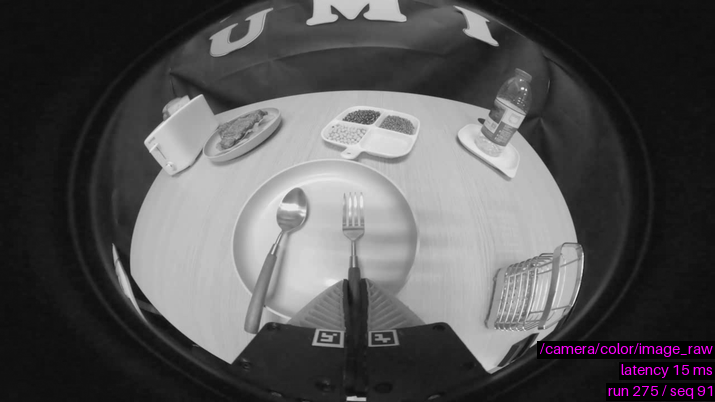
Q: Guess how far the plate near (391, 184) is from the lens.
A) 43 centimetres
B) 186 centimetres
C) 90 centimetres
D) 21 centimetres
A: D
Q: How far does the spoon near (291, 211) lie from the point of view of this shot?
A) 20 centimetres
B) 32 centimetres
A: A
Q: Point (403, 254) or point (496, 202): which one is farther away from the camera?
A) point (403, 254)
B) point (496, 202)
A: B
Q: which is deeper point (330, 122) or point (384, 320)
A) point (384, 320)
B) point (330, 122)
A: B
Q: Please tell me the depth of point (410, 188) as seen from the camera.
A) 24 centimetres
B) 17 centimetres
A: A
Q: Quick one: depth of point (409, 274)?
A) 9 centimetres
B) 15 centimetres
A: B
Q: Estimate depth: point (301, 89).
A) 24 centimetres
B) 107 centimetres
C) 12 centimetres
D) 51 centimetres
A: D
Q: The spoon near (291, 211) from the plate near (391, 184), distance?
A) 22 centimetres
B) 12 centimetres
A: B
